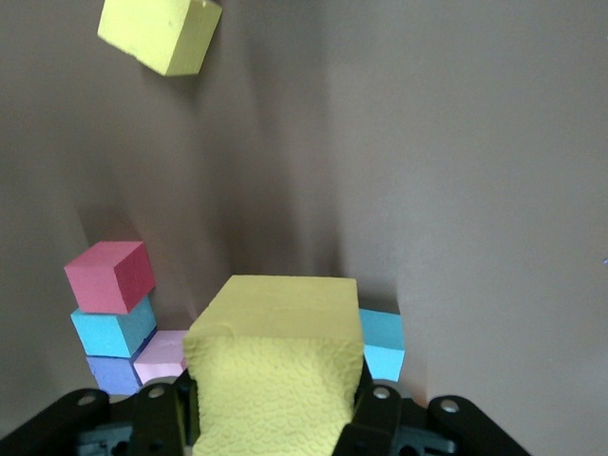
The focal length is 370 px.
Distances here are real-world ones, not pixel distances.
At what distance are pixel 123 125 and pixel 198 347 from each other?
1.069ft

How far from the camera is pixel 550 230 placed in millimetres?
349

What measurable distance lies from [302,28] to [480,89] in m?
0.159

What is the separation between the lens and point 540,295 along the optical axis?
0.379 metres

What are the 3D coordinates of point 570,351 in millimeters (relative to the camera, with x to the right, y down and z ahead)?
(290, 131, 401)

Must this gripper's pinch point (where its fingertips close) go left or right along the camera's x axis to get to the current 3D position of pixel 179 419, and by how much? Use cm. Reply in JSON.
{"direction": "left", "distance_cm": 2.4}

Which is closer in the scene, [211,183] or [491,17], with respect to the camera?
[491,17]

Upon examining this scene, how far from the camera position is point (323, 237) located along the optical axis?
38.9 centimetres

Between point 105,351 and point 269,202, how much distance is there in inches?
10.36

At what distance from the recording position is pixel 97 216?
0.422 m

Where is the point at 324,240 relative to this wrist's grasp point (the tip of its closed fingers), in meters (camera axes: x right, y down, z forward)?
(0.029, -0.053, 0.226)

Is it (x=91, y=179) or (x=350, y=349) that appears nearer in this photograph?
(x=350, y=349)

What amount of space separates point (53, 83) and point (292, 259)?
0.299 meters

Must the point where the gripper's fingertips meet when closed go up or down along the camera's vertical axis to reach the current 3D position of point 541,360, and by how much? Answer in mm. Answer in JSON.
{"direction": "down", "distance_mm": 83}

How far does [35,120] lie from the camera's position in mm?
383

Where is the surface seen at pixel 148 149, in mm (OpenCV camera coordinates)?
(-163, -85, 378)

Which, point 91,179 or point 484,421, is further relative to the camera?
point 91,179

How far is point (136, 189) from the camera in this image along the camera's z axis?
0.400 metres

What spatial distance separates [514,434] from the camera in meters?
0.464

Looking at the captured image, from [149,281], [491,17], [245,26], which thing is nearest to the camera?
[491,17]

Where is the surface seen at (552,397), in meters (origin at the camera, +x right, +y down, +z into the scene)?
(0.290, 0.196, 0.431)

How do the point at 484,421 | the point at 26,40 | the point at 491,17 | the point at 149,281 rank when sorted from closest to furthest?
1. the point at 484,421
2. the point at 491,17
3. the point at 26,40
4. the point at 149,281

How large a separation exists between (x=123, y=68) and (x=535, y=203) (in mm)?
409

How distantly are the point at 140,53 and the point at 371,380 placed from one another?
0.283m

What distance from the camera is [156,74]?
1.132ft

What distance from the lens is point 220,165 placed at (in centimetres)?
37.3

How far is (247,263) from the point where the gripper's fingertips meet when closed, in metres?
0.260
